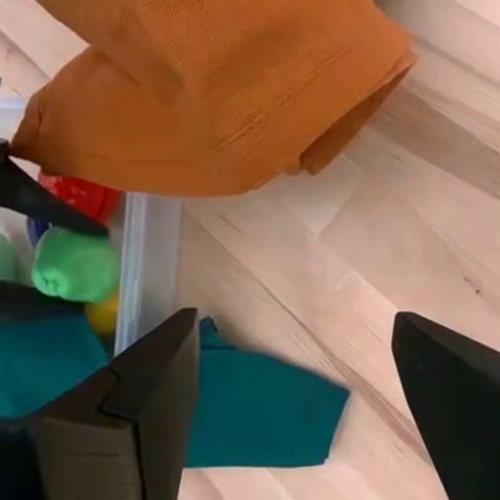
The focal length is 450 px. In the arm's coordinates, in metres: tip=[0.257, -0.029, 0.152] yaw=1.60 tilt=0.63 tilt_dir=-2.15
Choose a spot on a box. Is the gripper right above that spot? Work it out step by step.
Box: at (149, 264)
Going straight down, the gripper lands at: (422, 285)
Offset right in the image ~ -0.144 m
Offset up in the image ~ 0.010 m
Image right, in the arm's axes = (cos(yaw), sin(yaw)) = (cos(1.60), sin(1.60)) = (-0.029, 1.000)
Image up, in the arm's axes = (-sin(yaw), cos(yaw)) = (-1.000, -0.029)
Move = offset right * image right + offset up * image up = -0.144 * (-0.029, 1.000) + 0.010 * (-1.000, -0.029) = (-0.006, -0.144) m
Target = tip + move = (0.257, -0.029) + (-0.006, -0.144) = (0.251, -0.173) m
Length of the move = sqrt((-0.006)**2 + (-0.144)**2) = 0.144 m
Lined up (within 0.02 m)? 0.144 >= 0.02, so no
